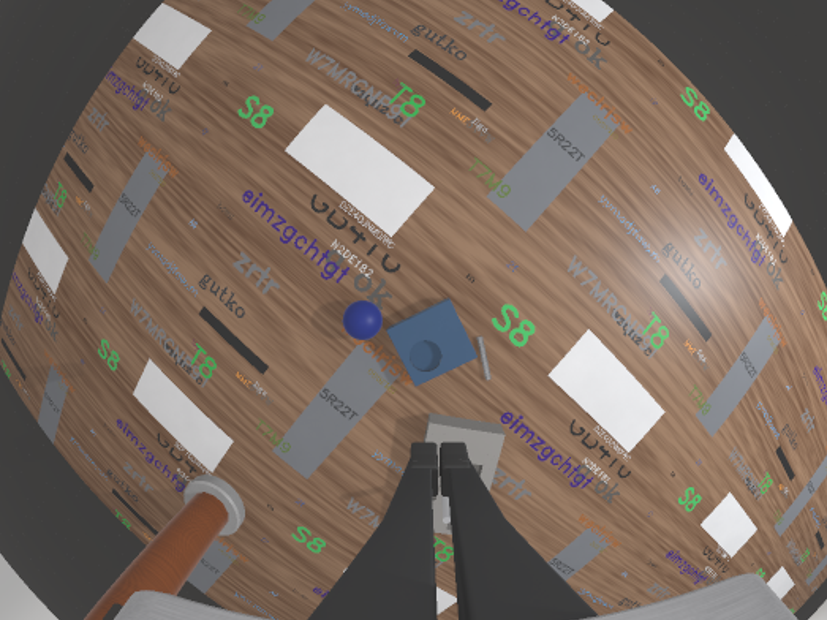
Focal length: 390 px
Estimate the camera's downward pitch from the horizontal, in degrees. Around 83 degrees
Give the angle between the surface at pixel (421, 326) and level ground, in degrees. Around 1 degree
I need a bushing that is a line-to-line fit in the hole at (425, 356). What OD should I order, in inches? Around 1.3in
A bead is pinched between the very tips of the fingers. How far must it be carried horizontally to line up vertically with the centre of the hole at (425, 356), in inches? Around 0.9in
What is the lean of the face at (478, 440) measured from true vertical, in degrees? Around 88 degrees
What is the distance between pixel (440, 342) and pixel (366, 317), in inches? Around 3.0in
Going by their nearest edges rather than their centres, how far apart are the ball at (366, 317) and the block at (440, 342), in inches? Around 0.2in
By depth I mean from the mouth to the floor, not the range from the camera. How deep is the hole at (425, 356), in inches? Around 0.3in
